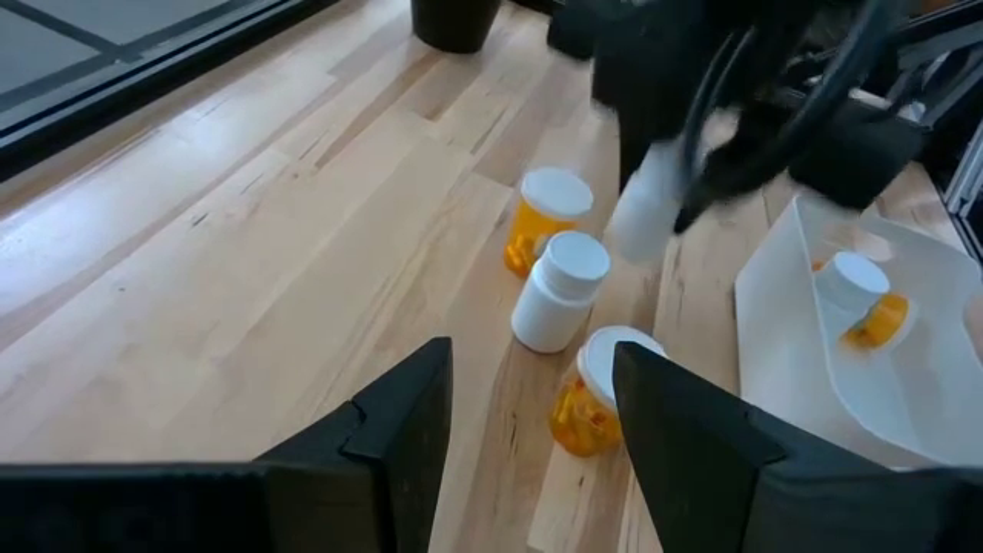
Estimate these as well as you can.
Prompt: with the white cap seen at (x=558, y=194) as reference, is the bottle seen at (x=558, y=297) up or down in the image
Response: down

Prompt: Quick check: is the hand left or right of the white cap seen at (x=558, y=194) in the frame?
Response: left

Prompt: Which way — right or left — should the gripper move to line up with the bottle?
Response: right

